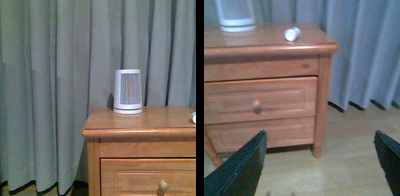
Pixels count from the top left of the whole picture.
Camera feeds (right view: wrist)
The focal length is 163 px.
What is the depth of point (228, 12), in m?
0.556
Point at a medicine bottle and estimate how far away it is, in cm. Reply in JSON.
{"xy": [291, 34], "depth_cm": 44.2}
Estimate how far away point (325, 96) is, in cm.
53.2
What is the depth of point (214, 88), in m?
0.466
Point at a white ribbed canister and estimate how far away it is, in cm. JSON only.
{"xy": [236, 16], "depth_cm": 56.6}
